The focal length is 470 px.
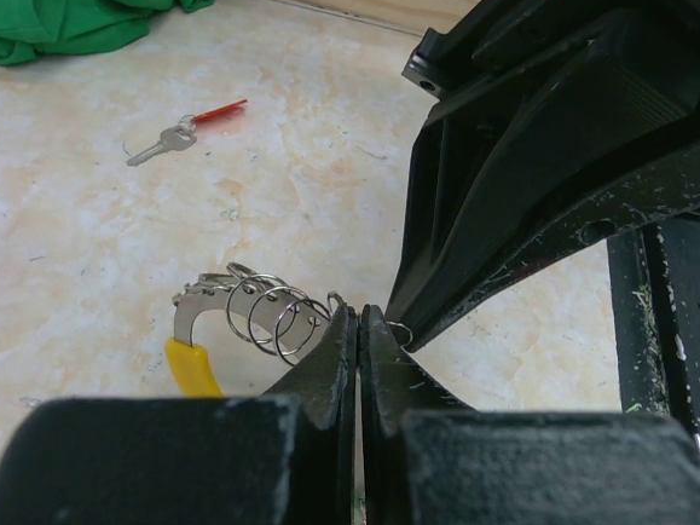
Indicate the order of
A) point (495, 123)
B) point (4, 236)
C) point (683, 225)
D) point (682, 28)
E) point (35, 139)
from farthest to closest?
point (683, 225), point (35, 139), point (4, 236), point (495, 123), point (682, 28)

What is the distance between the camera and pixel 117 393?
0.803ft

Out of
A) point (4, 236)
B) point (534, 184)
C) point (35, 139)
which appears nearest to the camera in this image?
point (534, 184)

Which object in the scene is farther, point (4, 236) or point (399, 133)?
point (399, 133)

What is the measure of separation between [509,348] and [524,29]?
21.9cm

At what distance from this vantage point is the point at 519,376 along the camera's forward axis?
0.907 ft

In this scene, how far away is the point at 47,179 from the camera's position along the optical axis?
319 millimetres

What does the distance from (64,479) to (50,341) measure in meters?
0.267

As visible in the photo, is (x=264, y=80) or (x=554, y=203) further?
(x=264, y=80)

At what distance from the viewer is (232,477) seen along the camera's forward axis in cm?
3.2

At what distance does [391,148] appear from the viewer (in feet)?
1.240

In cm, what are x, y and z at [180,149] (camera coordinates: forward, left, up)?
(35.0, 12.5, 8.4)

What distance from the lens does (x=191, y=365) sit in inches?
7.86

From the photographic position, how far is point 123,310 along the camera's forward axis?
27.2 centimetres

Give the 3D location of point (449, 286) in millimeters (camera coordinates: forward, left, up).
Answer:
(145, -31, -7)

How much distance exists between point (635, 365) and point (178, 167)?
13.46 inches

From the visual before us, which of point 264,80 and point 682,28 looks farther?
point 264,80

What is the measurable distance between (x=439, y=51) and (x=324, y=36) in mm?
349

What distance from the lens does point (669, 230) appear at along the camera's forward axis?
1.173 feet

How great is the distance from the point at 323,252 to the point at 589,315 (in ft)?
0.590

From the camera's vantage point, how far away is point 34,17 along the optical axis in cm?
34.2

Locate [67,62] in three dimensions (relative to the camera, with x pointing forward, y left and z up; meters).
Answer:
(0.392, 0.236, 0.167)

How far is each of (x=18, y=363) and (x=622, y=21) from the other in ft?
0.960
